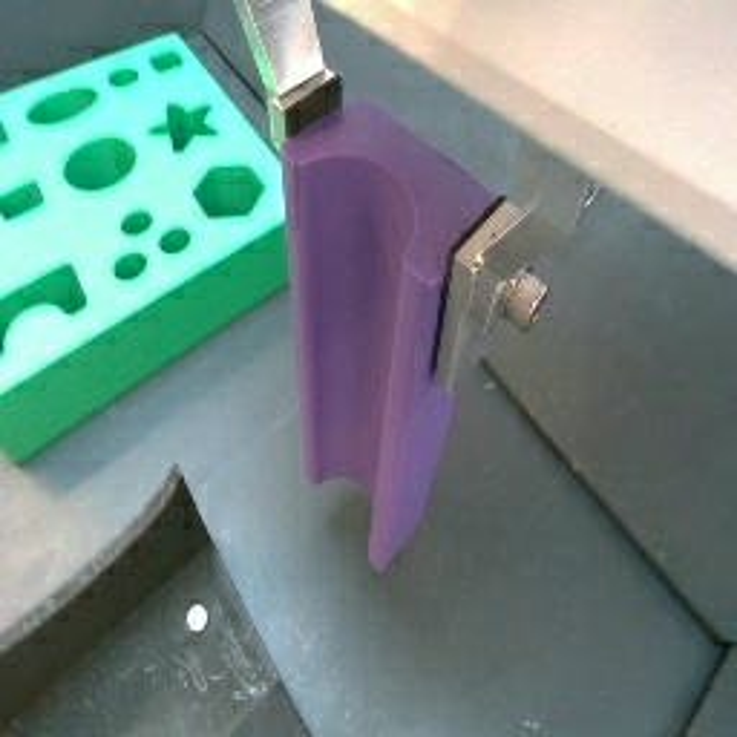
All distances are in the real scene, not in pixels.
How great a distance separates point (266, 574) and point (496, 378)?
0.189 m

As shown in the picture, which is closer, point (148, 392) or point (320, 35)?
point (148, 392)

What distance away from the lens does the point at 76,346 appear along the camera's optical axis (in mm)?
264

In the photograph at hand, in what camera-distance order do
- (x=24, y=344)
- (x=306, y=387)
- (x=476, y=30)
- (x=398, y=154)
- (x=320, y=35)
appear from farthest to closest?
(x=320, y=35), (x=24, y=344), (x=306, y=387), (x=398, y=154), (x=476, y=30)

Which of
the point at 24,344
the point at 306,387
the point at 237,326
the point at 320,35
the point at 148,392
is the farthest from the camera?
the point at 320,35

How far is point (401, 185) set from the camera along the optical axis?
12.2 cm

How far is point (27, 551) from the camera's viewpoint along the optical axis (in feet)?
0.853

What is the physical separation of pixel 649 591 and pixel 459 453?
5.05 inches

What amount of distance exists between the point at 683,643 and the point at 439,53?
0.975ft

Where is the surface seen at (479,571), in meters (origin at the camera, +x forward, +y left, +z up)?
(0.271, -0.072, -0.092)

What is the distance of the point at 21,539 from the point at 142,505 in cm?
6.8

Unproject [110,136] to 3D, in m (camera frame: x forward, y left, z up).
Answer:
(0.354, 0.198, 0.138)

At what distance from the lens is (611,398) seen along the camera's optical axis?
28.4 cm

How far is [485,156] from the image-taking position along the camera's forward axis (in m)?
0.331

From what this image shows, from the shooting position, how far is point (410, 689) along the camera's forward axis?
241 millimetres

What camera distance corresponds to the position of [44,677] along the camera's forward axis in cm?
21.6

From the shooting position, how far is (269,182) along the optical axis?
33.9cm

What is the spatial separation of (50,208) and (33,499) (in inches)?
5.96

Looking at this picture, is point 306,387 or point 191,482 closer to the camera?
point 306,387

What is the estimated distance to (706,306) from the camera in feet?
0.843

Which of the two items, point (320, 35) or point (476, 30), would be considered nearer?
point (476, 30)

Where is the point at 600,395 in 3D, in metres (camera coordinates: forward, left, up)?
(0.288, -0.155, -0.013)
